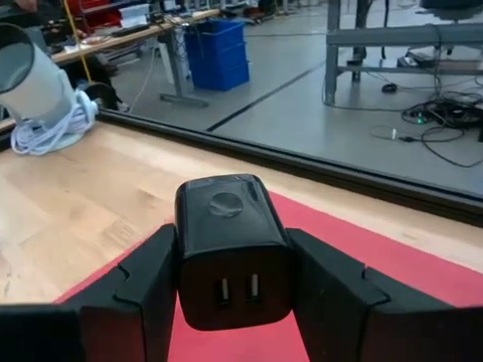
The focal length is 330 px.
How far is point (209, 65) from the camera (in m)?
3.132
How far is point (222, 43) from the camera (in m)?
2.987
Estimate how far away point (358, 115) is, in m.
2.310
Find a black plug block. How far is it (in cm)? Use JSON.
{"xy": [234, 252], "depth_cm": 8.4}
